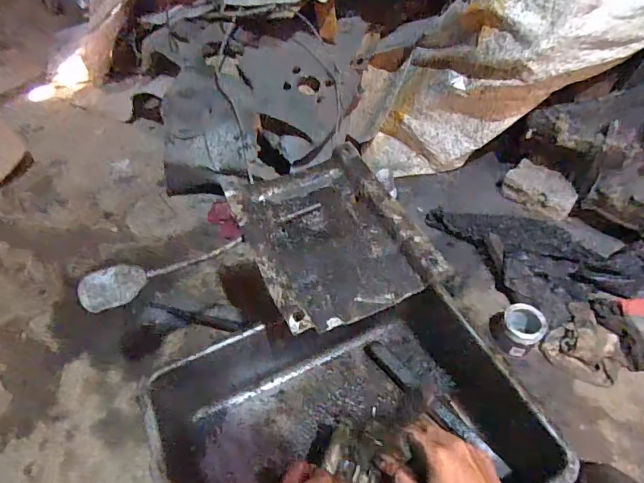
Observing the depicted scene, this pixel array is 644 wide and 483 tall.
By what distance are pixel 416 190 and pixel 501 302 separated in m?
0.363

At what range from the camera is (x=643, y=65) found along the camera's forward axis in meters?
0.812

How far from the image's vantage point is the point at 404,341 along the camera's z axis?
651 mm

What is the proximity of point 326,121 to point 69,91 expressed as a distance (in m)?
0.918

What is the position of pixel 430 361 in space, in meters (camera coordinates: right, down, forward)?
(0.151, 0.166, 0.615)

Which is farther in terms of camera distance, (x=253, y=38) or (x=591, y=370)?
(x=253, y=38)

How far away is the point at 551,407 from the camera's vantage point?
776 mm

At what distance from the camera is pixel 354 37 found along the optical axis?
40.81 inches

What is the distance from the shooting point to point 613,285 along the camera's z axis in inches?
35.12

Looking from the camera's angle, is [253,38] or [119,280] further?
[253,38]

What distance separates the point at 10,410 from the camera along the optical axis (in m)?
0.781

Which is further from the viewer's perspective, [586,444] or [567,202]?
[567,202]

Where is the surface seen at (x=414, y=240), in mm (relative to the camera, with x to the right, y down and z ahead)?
(102, -2, 487)

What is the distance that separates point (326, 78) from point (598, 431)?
0.862 metres

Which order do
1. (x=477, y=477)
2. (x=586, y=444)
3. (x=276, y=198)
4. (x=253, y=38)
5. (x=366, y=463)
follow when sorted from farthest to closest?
(x=253, y=38) → (x=586, y=444) → (x=276, y=198) → (x=366, y=463) → (x=477, y=477)

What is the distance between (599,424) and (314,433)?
522 mm

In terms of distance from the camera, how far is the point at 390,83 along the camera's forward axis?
3.552ft

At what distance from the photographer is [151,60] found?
49.97 inches

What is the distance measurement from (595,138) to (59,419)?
1139 mm

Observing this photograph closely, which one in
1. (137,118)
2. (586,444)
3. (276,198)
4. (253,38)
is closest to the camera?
(276,198)

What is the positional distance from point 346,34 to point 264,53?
0.194 m

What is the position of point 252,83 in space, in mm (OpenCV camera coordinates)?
(-154, -351, 998)

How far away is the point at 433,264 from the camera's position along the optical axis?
457 millimetres
